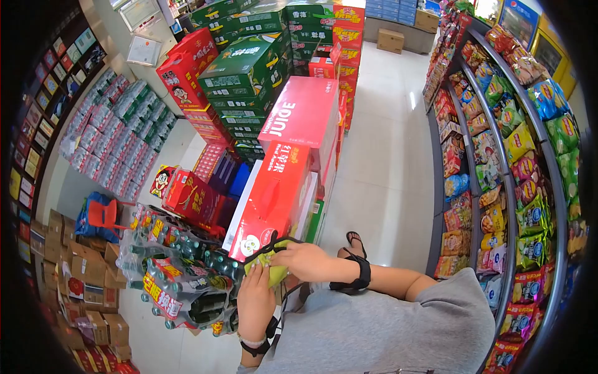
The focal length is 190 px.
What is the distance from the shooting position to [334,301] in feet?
1.01

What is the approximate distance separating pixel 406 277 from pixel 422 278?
1.77 inches

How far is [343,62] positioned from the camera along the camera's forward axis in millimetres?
983

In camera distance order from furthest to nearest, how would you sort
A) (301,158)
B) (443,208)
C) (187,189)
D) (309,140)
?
(443,208) → (187,189) → (309,140) → (301,158)

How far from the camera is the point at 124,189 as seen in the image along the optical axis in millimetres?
1895

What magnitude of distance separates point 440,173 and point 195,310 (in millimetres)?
1874

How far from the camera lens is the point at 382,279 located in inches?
12.82

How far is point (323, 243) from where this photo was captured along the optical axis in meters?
1.38

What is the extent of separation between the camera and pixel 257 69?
0.68 meters

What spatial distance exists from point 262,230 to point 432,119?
206.5 cm

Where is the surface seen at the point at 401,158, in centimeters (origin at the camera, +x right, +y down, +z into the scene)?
(93.9, -18.6, 166.0)

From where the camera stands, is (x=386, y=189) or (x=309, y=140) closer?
(x=309, y=140)

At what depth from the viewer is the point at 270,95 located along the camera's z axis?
83.7 cm

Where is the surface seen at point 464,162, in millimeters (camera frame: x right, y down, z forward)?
(1587, -149, 1385)

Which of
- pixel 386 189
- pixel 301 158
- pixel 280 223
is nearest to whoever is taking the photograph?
pixel 280 223

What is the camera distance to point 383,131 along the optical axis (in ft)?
6.31

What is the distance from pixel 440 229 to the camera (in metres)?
1.16

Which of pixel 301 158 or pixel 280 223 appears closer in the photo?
pixel 280 223

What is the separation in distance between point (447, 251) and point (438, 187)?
603mm

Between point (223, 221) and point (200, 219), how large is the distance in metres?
0.20

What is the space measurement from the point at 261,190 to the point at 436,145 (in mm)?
1790

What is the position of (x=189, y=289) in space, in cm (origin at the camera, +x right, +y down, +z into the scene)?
(-31.4, 31.0, 39.6)

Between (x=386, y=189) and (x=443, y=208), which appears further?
(x=386, y=189)
